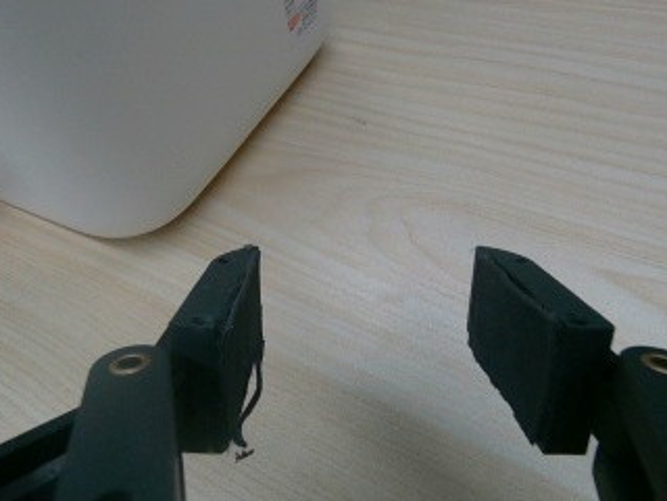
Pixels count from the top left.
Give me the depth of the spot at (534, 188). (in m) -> That's 0.173m.
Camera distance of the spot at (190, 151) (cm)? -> It's 16.3cm away.
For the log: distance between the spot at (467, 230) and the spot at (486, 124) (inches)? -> About 2.3in.
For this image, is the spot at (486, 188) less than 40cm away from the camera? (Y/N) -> Y
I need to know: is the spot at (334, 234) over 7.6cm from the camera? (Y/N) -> Y
